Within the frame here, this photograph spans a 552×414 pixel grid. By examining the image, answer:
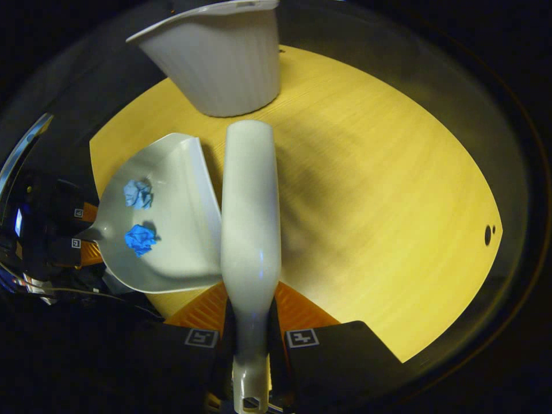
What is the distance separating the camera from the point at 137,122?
226 mm

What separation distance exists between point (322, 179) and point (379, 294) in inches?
7.31

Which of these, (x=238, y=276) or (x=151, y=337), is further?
(x=238, y=276)

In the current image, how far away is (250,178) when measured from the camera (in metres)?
0.101

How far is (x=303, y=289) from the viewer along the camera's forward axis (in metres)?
0.193

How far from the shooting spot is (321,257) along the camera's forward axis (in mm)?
197

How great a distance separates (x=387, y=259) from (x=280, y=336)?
18.7 centimetres

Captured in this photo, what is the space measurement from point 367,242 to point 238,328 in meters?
0.177

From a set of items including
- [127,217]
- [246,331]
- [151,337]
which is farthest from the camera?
[127,217]

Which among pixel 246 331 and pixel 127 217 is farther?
pixel 127 217

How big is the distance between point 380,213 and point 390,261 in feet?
0.231

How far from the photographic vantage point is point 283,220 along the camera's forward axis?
206 mm

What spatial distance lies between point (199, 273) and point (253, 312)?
14.4 cm

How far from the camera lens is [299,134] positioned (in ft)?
0.725

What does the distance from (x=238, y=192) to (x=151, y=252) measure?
20.1 centimetres

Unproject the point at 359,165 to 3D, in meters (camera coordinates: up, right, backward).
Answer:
(0.059, 0.108, -0.214)

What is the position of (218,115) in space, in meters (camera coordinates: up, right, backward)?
(0.146, -0.074, -0.219)

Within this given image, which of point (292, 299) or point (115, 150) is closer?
point (292, 299)

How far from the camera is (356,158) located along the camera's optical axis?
0.215 metres

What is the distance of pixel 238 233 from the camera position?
9.3 cm

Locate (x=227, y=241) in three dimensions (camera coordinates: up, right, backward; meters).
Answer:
(-0.021, -0.025, -0.094)

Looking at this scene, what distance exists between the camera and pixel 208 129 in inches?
8.86

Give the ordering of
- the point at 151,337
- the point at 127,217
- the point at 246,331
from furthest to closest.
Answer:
the point at 127,217
the point at 246,331
the point at 151,337
